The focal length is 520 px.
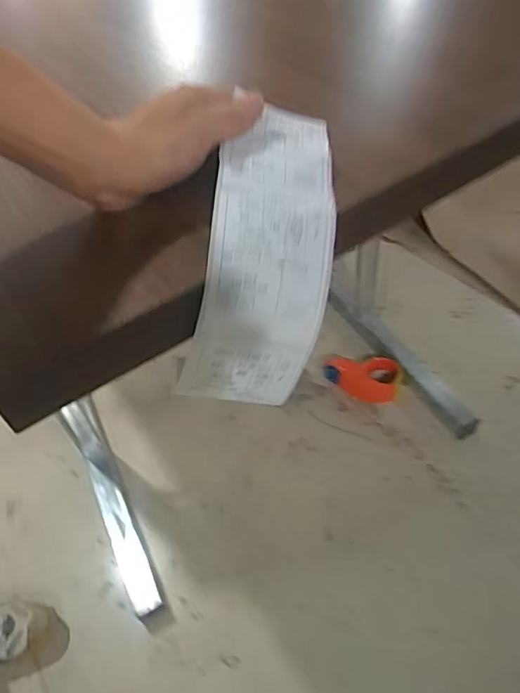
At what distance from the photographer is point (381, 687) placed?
0.849 metres

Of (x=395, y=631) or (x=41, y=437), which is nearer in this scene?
(x=395, y=631)

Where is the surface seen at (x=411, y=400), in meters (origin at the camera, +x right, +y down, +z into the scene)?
(0.360, 0.128, 1.233)

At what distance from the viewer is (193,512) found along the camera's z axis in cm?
108.5

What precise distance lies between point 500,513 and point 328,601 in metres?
0.387

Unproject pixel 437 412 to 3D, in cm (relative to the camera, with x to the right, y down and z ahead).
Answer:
(39.9, 14.8, 116.7)

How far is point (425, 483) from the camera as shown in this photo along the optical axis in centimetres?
107.7

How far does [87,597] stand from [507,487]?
0.856m

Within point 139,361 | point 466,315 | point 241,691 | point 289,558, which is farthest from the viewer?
point 466,315

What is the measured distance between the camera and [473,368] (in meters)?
1.279

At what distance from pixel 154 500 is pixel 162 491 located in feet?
0.090

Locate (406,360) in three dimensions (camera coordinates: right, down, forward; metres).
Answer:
(0.353, 0.035, 1.249)

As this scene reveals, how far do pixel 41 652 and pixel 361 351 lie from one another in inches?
36.07

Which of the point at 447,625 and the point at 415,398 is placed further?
the point at 415,398

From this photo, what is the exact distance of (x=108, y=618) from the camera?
0.961 m

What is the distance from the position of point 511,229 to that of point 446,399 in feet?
2.476

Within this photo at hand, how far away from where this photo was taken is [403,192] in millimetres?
371

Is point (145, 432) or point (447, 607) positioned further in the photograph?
point (145, 432)

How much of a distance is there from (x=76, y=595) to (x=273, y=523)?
402 mm

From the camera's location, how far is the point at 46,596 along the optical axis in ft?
3.297

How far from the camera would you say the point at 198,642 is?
92.3cm

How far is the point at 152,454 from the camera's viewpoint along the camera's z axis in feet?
3.935

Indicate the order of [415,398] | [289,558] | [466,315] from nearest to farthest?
[289,558] → [415,398] → [466,315]
